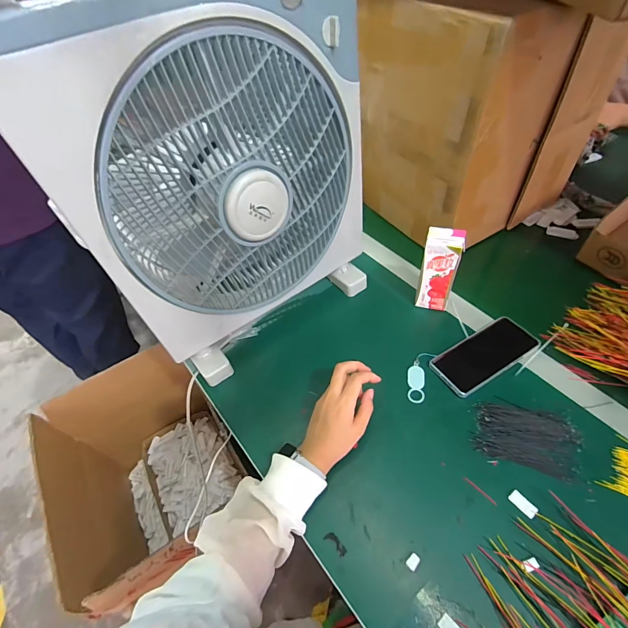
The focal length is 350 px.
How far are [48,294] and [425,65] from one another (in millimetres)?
940

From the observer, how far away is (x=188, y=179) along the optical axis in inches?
15.35

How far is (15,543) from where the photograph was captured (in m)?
1.067

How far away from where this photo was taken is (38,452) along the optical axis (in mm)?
760

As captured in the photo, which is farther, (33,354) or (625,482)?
(33,354)

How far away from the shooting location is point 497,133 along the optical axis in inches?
20.70

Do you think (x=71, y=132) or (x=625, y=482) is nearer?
(x=71, y=132)

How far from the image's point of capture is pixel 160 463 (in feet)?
3.443

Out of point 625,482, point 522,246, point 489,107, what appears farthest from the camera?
point 522,246

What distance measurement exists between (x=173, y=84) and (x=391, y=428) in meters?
0.452

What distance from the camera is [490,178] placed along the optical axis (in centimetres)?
58.8

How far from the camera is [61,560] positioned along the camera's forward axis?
62.1cm

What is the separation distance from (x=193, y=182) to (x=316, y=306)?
11.96 inches

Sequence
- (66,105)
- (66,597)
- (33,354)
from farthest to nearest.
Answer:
(33,354) > (66,597) > (66,105)

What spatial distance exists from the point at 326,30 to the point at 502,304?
0.650 meters

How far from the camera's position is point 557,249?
2.274ft

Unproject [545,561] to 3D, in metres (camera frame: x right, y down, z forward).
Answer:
(0.251, 0.269, 0.341)

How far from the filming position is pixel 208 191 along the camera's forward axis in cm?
40.8

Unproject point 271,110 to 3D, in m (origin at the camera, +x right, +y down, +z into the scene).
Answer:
(-0.043, -0.215, 0.405)

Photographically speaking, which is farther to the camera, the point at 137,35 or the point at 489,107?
the point at 489,107

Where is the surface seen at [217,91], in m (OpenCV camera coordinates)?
(-0.092, -0.211, 0.369)

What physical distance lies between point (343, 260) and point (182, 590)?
50.2 centimetres

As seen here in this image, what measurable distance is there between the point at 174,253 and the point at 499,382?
1.526 feet
